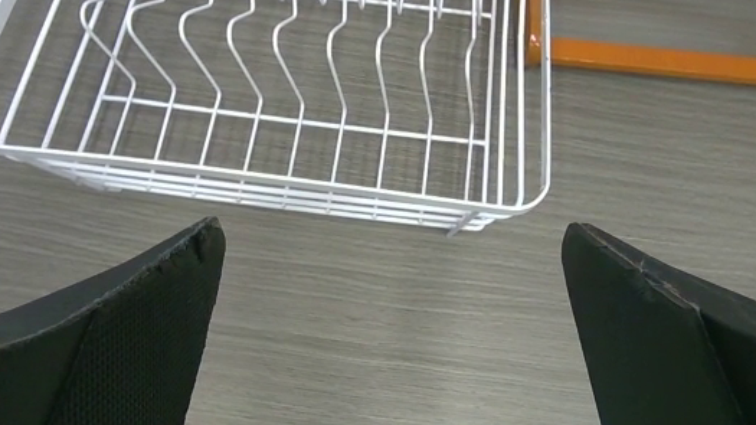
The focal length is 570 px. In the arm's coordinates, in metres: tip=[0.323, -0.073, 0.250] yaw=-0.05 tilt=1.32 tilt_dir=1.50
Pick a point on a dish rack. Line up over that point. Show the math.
Dish rack: at (382, 128)
Spot straight below the gripper: (371, 350)
Error right in the image ≈ 0.004 m
Error up in the image ≈ 0.155 m
Image right, in the arm's axes = (cos(yaw), sin(yaw)) = (cos(-0.05), sin(-0.05)) = (0.999, -0.050)
Image up, in the arm's axes = (-sin(yaw), cos(yaw)) = (0.050, 0.999)
Move = error right * image right + error up * image up = 0.004 * (0.999, -0.050) + 0.155 * (0.050, 0.999) = (0.012, 0.155) m
Target = tip + move = (0.323, -0.073) + (0.012, 0.155) = (0.335, 0.082) m
Length of the move = sqrt(0.012^2 + 0.155^2) = 0.155 m
Already lined up (within 0.02 m)? 0.155 >= 0.02, so no
